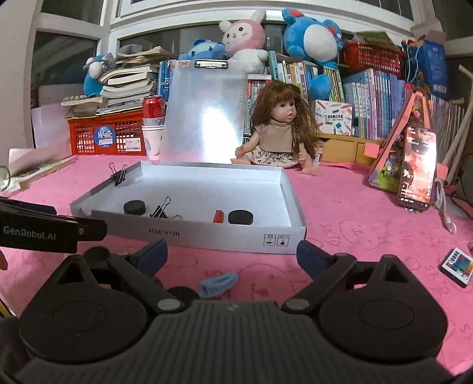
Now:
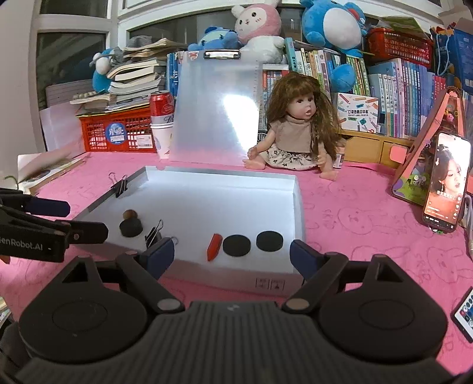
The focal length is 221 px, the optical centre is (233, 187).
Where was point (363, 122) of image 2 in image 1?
[338, 125]
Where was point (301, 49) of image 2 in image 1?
[282, 62]
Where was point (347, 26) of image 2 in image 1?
[326, 41]
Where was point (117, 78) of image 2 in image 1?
[109, 82]
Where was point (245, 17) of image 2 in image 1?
[232, 31]
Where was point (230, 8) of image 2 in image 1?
[217, 23]
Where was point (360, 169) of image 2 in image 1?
[337, 168]
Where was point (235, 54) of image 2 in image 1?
[223, 64]
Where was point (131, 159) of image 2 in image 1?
[120, 161]
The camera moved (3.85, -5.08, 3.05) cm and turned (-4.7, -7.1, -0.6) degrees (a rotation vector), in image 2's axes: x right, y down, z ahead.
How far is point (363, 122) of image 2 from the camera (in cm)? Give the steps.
Same point in image 1: (338, 125)
Lens distortion: too large to triangulate
Depth by eye ≈ 48.8 cm
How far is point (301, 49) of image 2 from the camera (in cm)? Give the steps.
Same point in image 1: (282, 62)
Lens distortion: too large to triangulate
Depth by eye ≈ 50.5 cm
